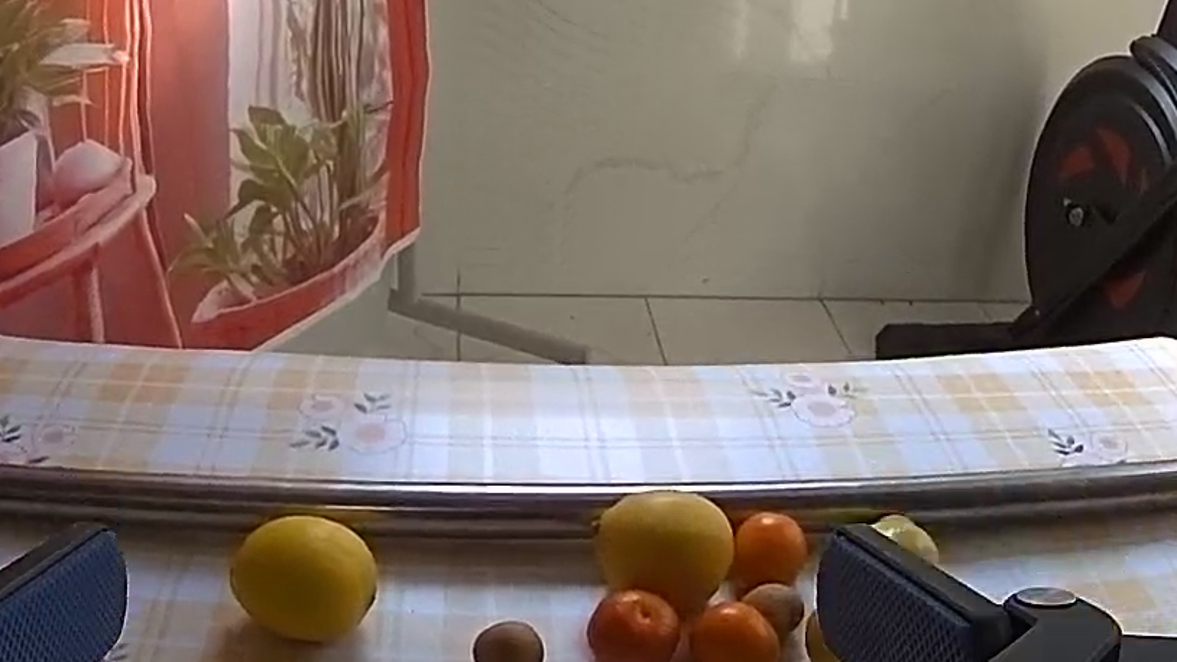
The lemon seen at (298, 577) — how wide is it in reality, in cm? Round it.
About 6 centimetres.
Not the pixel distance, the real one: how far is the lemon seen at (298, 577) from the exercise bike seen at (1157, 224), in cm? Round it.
About 118 centimetres.
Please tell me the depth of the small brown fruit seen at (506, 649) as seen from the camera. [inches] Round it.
About 17 inches.
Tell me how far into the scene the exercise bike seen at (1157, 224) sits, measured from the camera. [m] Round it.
About 1.14 metres.
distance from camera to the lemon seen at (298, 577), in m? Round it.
About 0.43 metres.
